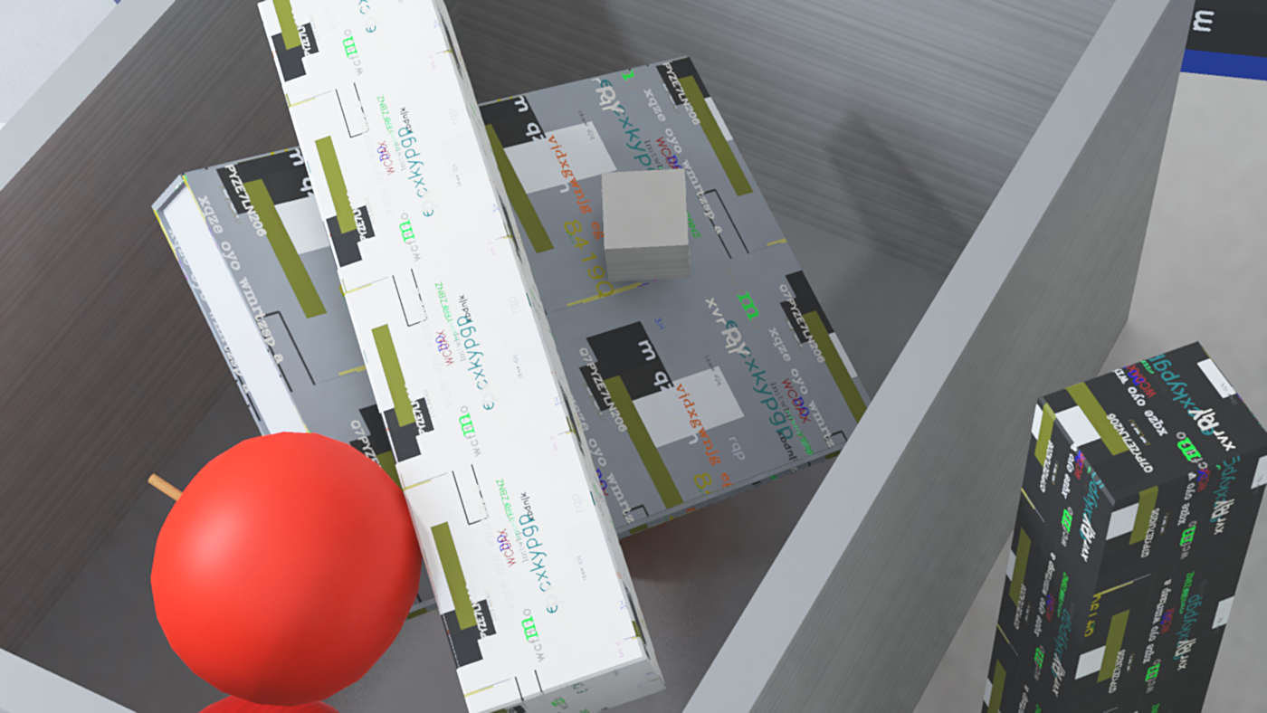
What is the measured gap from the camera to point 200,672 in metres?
0.698

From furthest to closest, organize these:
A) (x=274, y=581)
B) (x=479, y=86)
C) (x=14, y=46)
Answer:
(x=479, y=86) > (x=14, y=46) > (x=274, y=581)

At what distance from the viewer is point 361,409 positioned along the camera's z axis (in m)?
0.758

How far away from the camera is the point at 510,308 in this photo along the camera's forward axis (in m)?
0.715

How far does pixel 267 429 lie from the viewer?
76.2 cm

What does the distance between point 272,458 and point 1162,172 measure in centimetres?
42.5

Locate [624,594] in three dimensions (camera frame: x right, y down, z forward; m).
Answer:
(-0.002, 0.057, 0.689)

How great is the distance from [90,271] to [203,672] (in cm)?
17.1

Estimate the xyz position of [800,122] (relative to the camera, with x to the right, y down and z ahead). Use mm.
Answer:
(55, -77, 952)

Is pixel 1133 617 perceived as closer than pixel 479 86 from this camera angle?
Yes

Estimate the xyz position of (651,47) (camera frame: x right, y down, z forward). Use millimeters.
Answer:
(6, -103, 962)

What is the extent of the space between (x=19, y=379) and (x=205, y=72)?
0.106 metres

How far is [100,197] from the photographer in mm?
815

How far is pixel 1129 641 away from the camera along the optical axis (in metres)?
0.727

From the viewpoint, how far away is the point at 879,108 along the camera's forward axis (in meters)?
0.930

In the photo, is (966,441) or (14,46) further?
(14,46)

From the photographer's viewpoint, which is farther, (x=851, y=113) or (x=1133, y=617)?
(x=851, y=113)

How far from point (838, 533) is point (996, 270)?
9.6cm

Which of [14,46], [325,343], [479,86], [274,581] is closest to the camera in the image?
[274,581]

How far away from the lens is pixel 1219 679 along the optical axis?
34.30 inches

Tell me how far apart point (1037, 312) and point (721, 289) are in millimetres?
97

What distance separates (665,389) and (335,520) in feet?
0.526

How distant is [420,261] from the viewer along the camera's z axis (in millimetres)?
722
